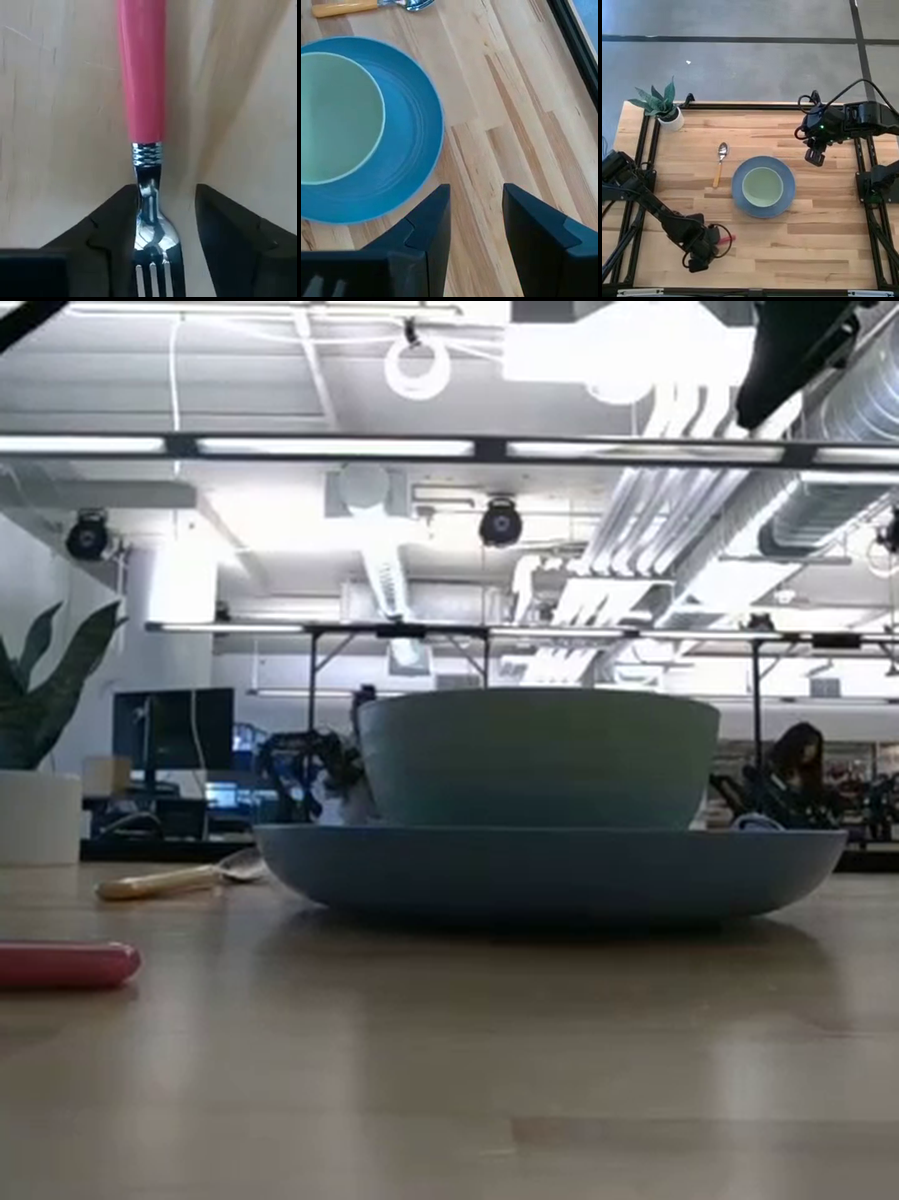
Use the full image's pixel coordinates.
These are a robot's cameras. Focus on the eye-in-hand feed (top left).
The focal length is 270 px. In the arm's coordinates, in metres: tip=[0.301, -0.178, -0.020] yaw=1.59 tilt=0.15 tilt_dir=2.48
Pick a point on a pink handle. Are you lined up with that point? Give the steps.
Pink handle: pixel (142, 66)
Where the gripper would land: (170, 197)
Offset right in the picture ≈ -0.012 m
Offset up in the picture ≈ 0.050 m
Picture right, in the arm's axes = (cos(yaw), sin(yaw)) = (cos(1.59), sin(1.59)) = (-0.019, 1.000)
Picture up, in the arm's axes = (-sin(yaw), cos(yaw)) = (-1.000, -0.019)
Move = offset right * picture right + offset up * picture up = -0.012 * (-0.019, 1.000) + 0.050 * (-1.000, -0.019) = (-0.050, -0.013) m
Goal = tip + move = (0.301, -0.178) + (-0.050, -0.013) = (0.251, -0.191) m
Distance to move = sqrt((-0.050)^2 + (-0.013)^2) = 0.052 m
Lined up (within 0.02 m)? 0.052 >= 0.02, so no
